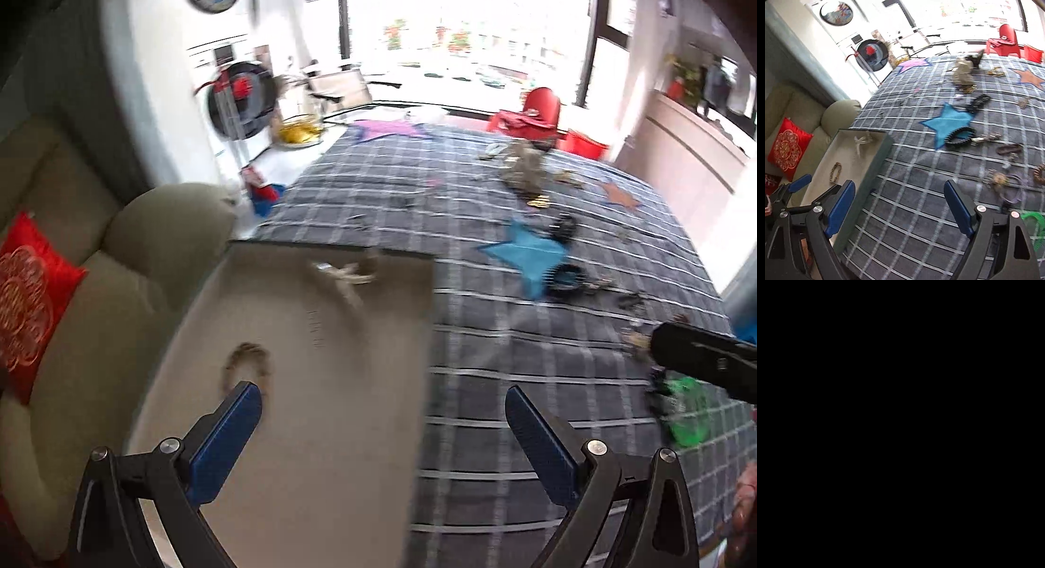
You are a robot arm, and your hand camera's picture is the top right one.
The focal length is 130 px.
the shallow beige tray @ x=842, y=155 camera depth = 34.3 centimeters.
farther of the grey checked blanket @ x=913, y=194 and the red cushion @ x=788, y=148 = The red cushion.
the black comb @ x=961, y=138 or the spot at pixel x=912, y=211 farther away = The black comb @ x=961, y=138.
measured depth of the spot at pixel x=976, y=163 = 19.6 centimeters.
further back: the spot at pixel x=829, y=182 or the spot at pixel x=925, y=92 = The spot at pixel x=925, y=92.
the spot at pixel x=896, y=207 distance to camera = 20.9 centimeters.
